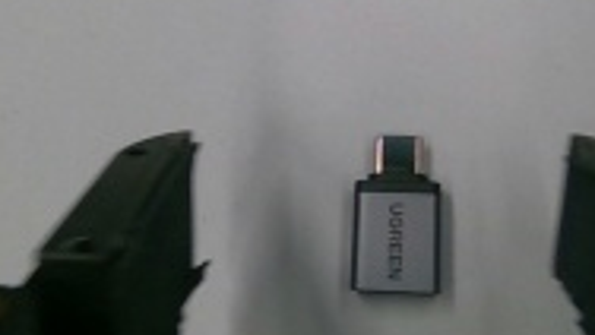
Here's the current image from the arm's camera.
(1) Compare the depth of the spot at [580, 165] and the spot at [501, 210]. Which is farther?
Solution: the spot at [501, 210]
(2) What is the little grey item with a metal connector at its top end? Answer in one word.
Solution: Adapter
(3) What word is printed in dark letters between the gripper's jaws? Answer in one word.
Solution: UGREEN
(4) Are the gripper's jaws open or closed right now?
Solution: They are open
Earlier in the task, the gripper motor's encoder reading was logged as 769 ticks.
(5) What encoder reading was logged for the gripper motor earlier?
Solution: 769 ticks
